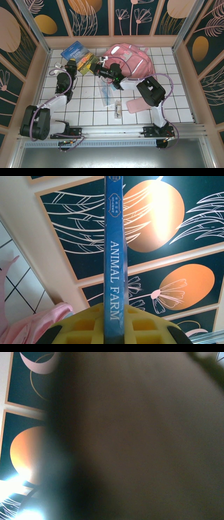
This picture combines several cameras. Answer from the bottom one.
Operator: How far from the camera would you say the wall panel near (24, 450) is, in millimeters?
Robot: 522 millimeters
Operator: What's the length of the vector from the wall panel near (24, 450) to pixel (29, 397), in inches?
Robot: 8.2 inches
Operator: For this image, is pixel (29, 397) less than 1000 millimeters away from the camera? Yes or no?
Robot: yes
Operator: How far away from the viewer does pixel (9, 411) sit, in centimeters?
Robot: 54.8 centimeters
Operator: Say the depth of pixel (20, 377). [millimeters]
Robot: 541 millimeters
